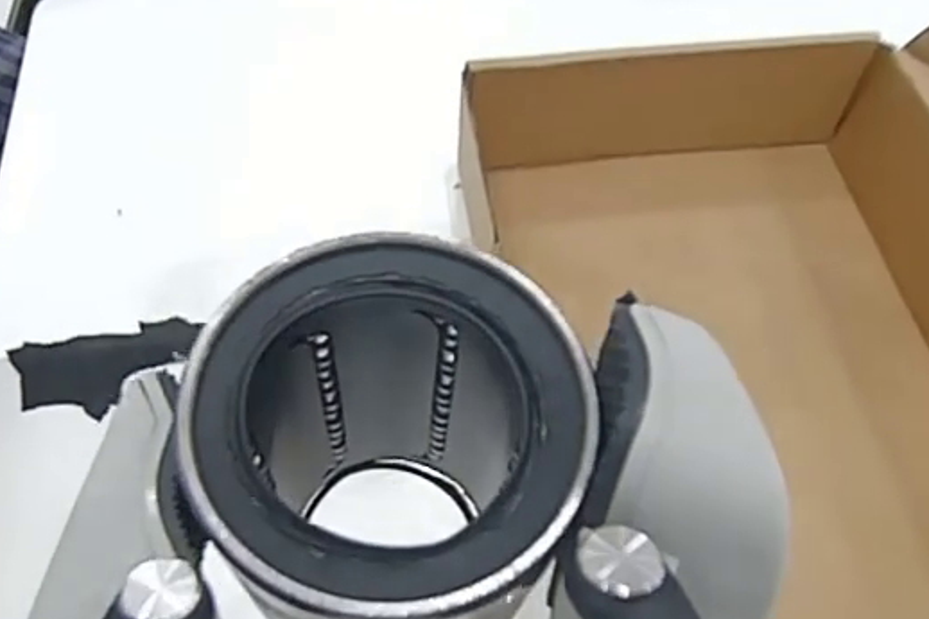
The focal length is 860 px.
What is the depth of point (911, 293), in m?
0.39
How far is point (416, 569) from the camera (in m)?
0.10
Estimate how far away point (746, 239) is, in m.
0.42
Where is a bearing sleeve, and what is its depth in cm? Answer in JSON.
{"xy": [377, 603], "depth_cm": 9.7}
